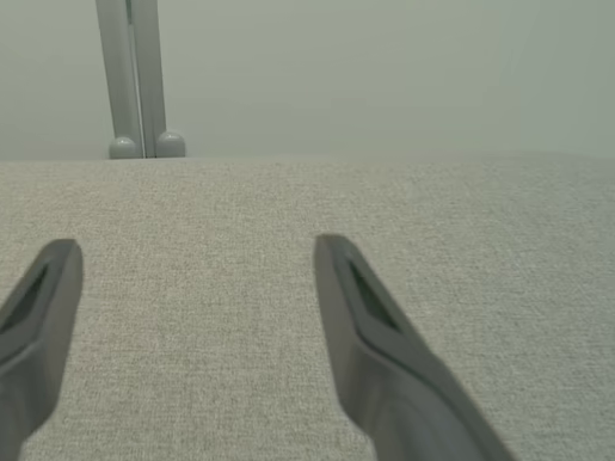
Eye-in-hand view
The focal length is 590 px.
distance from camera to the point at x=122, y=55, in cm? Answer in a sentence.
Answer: Along the camera's viewing axis, the point at x=122, y=55 is 67.5cm out.
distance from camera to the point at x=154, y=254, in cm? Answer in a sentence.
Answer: Along the camera's viewing axis, the point at x=154, y=254 is 31.3cm out.
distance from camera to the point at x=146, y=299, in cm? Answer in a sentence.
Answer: Along the camera's viewing axis, the point at x=146, y=299 is 28.1cm out.
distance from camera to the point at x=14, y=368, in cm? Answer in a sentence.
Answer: Along the camera's viewing axis, the point at x=14, y=368 is 7.6cm out.
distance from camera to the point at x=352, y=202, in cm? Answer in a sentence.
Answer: Along the camera's viewing axis, the point at x=352, y=202 is 38.1cm out.
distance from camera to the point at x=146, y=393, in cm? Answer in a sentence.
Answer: Along the camera's viewing axis, the point at x=146, y=393 is 23.5cm out.
